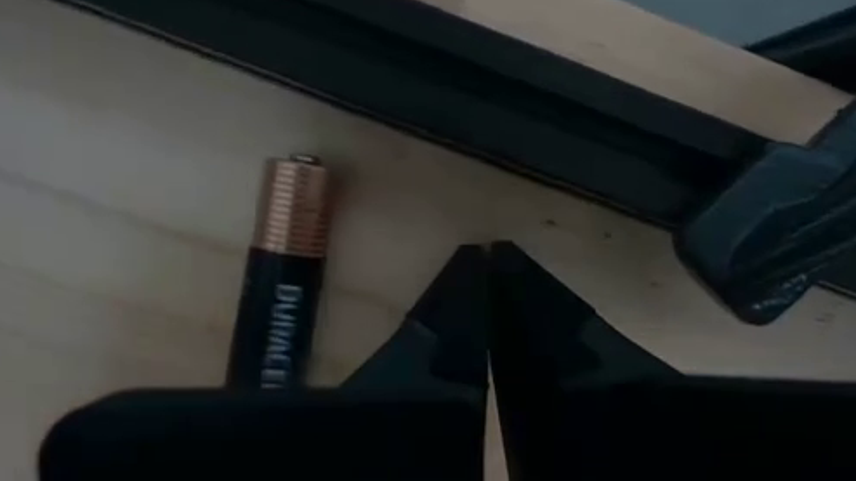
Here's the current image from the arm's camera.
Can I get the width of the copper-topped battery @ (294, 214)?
13 mm
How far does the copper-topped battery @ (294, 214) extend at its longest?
19 mm
